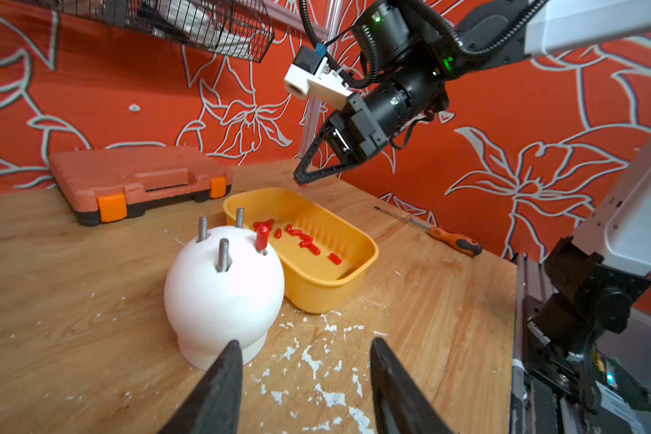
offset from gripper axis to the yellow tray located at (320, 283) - Right by 1.9cm and down by 11.6cm
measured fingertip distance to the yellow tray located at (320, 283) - 19.9cm
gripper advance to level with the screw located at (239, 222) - 16.4cm
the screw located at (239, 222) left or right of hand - Left
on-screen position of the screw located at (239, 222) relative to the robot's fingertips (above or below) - Above
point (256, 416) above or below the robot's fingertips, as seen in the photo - Below
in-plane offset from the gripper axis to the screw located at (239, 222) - Left by 6.8cm and down by 4.0cm
